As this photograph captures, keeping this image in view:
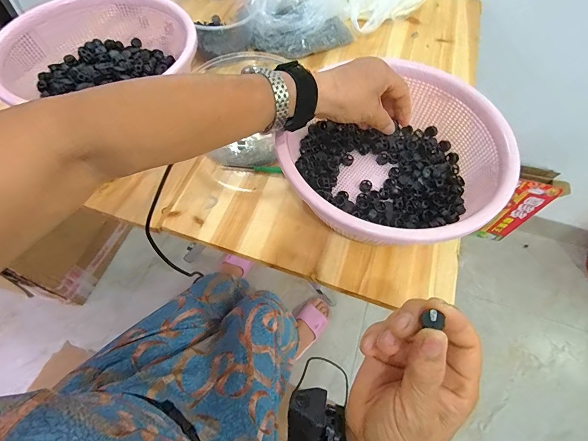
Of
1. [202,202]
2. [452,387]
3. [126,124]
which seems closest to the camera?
[452,387]

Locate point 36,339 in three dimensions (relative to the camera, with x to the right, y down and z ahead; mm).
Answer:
(-871, 402, 1107)

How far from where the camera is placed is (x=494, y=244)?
1.281 m

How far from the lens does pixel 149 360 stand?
53.6cm

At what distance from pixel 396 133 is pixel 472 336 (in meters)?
0.363

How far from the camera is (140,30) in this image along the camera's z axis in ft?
2.123

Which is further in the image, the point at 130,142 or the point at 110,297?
the point at 110,297

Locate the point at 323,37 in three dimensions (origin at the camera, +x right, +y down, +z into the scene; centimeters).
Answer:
(5.5, -34.7, 61.9)

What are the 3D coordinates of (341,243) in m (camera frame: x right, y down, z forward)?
(0.062, 0.030, 0.429)

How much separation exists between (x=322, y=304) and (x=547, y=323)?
2.636 feet

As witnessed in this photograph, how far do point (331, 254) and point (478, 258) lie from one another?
1.071 meters

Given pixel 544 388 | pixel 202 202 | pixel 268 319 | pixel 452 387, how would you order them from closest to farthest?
pixel 452 387
pixel 202 202
pixel 268 319
pixel 544 388

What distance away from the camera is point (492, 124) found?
0.390 meters

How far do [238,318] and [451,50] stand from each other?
0.683m

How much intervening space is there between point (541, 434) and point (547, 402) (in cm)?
10.0

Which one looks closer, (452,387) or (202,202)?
(452,387)

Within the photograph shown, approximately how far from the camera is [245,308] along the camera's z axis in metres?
0.669

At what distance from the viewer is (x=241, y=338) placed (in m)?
0.605

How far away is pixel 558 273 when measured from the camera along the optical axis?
1.242m

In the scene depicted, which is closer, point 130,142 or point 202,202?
point 130,142

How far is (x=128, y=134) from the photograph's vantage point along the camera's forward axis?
9.85 inches

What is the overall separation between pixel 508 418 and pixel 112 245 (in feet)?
4.814

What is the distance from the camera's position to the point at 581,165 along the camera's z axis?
1586 millimetres
